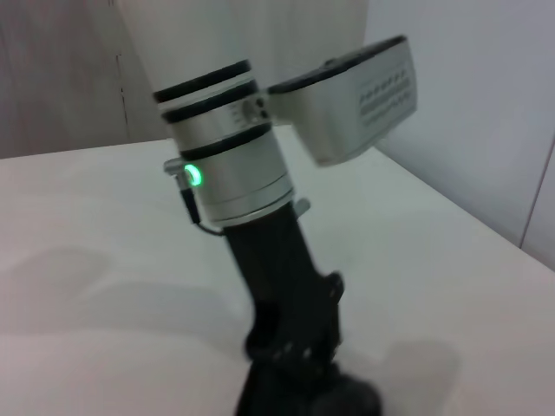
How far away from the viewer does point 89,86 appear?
137.1 cm

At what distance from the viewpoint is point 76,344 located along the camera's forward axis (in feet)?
1.325

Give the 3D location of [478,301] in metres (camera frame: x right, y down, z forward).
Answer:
(0.176, 0.083, 0.478)

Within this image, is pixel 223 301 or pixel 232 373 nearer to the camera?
pixel 232 373

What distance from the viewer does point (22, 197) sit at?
590 mm

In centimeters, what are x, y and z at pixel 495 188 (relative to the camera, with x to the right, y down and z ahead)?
(24.9, -2.5, 62.2)

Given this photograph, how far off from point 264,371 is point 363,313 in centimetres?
16.8

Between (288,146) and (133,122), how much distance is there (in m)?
0.884

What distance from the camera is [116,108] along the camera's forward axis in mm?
1452

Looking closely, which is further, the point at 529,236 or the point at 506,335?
the point at 529,236

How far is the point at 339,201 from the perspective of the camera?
0.623 m

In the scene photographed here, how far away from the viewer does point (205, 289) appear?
467 millimetres

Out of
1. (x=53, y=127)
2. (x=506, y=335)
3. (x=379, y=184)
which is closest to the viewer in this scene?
(x=506, y=335)

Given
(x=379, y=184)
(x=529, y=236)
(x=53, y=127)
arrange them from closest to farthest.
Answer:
(x=529, y=236), (x=379, y=184), (x=53, y=127)

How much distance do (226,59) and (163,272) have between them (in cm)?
26.7

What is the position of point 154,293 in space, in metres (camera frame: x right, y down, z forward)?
(-0.112, 0.073, 0.460)

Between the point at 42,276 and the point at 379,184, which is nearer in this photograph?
the point at 42,276

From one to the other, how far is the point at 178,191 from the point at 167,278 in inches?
6.56

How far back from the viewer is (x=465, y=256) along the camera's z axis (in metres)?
0.538

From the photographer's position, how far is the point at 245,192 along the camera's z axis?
0.946ft

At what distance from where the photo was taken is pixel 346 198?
63.0 centimetres

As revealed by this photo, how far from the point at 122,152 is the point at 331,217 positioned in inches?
12.03

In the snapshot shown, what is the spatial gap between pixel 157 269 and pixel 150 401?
15.1cm
